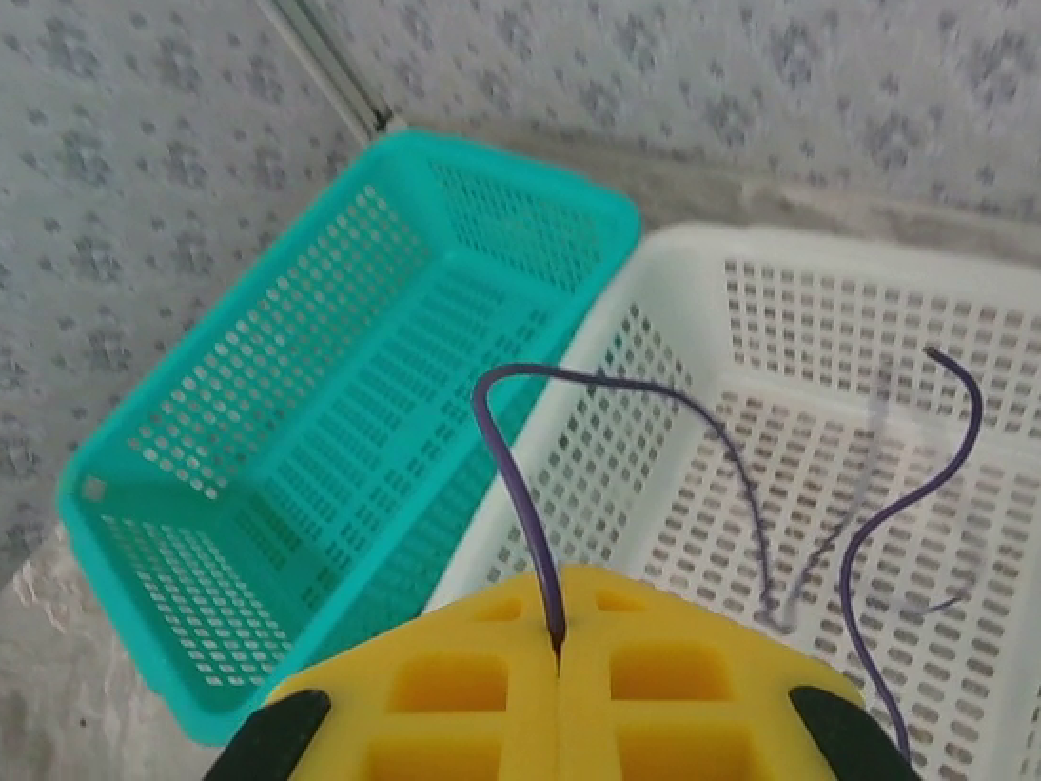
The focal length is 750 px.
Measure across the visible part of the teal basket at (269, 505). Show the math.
True size ≈ 35.7 cm
Opposite edges: (131, 652), (583, 180)
Apparent size = sqrt((583 - 131)^2 + (652 - 180)^2) = 654 px
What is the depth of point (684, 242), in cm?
41.1
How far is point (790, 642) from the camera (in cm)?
36.4
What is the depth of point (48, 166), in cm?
59.6
